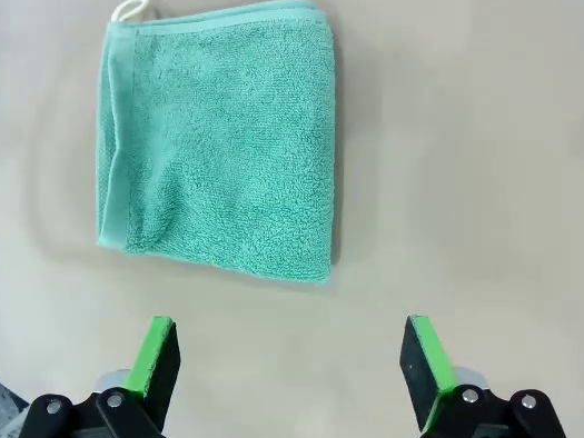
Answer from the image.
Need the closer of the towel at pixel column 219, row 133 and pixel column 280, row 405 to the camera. The towel at pixel column 219, row 133
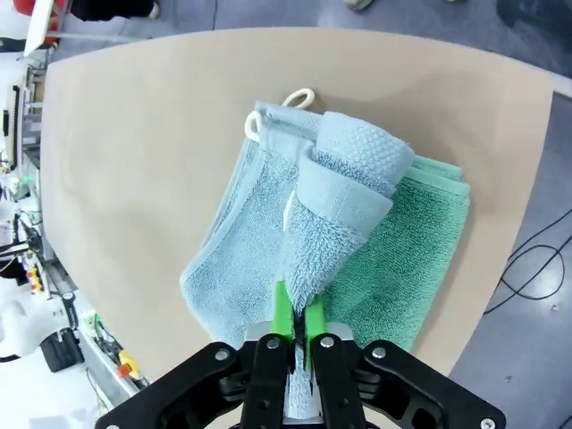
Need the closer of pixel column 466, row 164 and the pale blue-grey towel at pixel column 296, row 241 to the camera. The pale blue-grey towel at pixel column 296, row 241
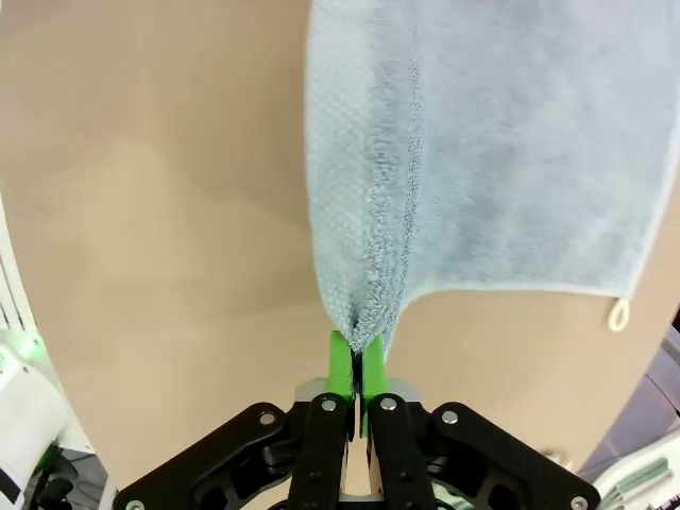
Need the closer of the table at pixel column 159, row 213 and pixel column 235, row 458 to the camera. Pixel column 235, row 458
